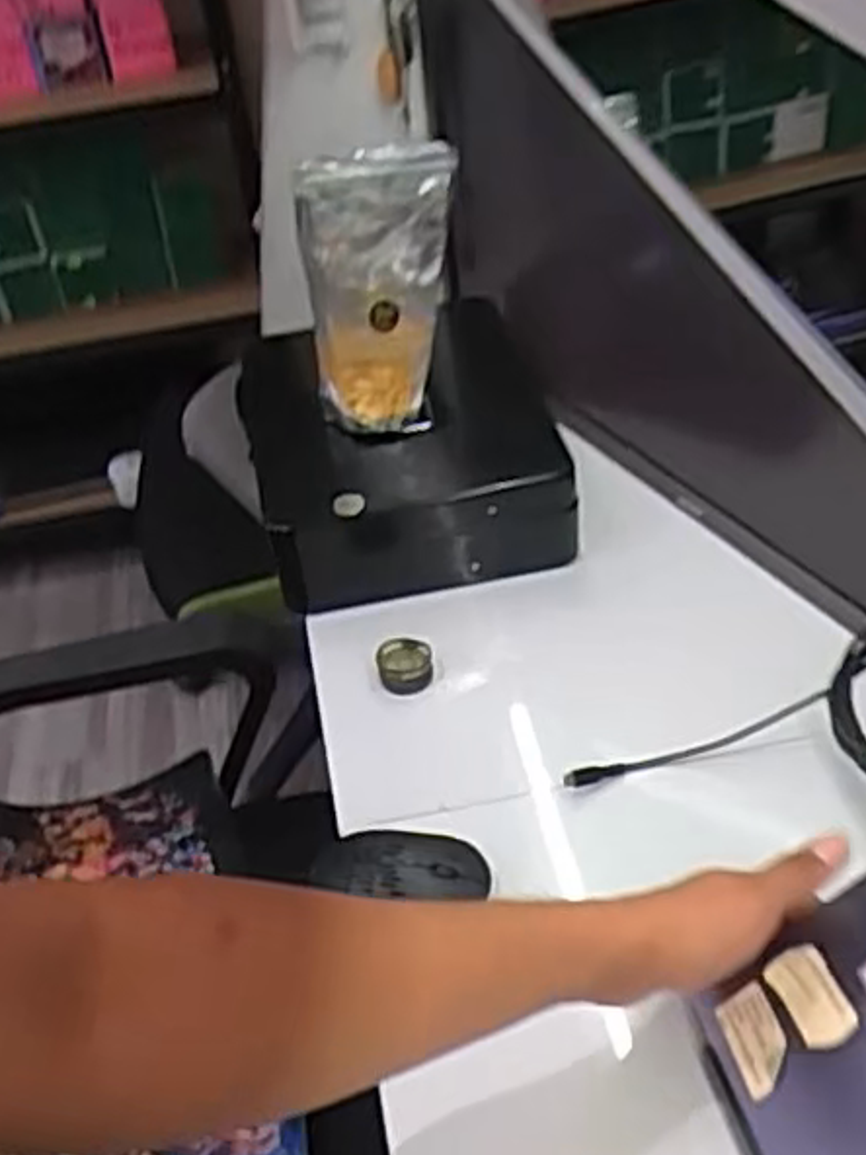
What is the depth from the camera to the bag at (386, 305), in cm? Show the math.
Opposite edges: (375, 147), (375, 434)
Real span parallel to the image plane ≈ 21.5 cm
Apparent span = 434 - 147 = 287 px
Focal length ≈ 1190 px
Depth = focal length * real span / apparent span = 1190 * 21.5 / 287 = 89.1 cm
